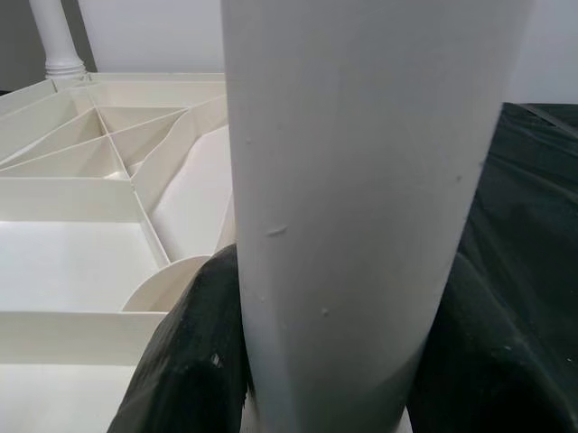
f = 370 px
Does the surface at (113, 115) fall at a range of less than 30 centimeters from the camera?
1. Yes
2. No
2

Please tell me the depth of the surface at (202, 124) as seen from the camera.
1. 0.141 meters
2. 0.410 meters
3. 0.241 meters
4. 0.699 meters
2

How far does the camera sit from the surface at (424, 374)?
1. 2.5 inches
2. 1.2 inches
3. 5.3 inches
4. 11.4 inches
1

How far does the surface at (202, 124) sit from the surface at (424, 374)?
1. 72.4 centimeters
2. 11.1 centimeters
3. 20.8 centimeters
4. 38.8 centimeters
4

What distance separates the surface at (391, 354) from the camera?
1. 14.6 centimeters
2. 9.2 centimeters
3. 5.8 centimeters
3

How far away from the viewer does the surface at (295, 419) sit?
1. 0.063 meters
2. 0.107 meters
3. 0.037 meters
1

